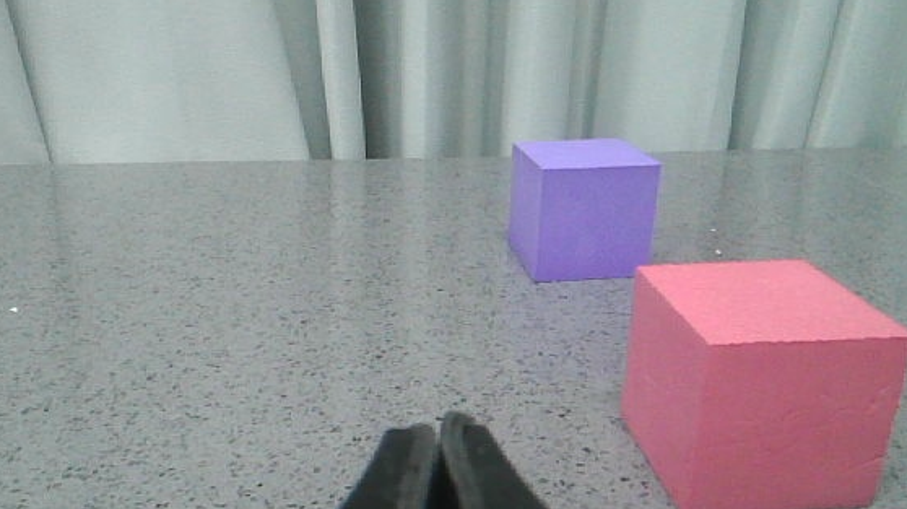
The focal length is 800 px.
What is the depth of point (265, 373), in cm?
31.8
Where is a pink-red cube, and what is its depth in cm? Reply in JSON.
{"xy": [763, 382], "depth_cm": 22.3}
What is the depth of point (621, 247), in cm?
40.6
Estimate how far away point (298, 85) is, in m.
0.632
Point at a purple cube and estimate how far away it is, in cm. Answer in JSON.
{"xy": [584, 205], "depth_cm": 39.4}
